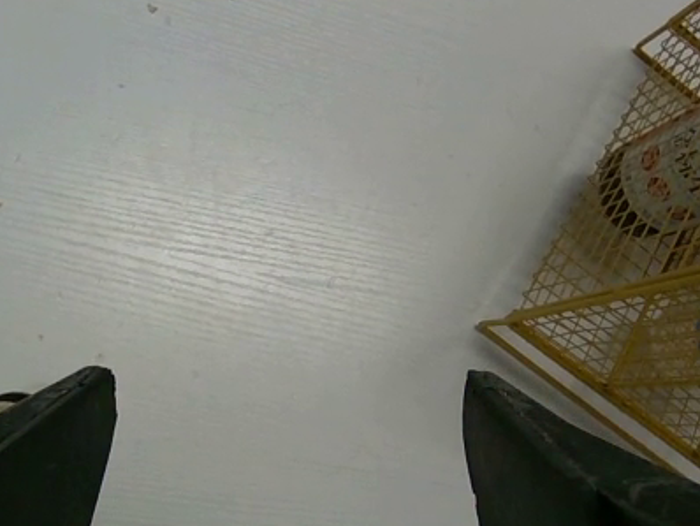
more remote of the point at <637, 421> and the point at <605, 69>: the point at <605, 69>
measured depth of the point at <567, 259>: 47.7cm
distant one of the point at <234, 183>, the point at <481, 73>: the point at <481, 73>
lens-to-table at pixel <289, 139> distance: 43.6cm
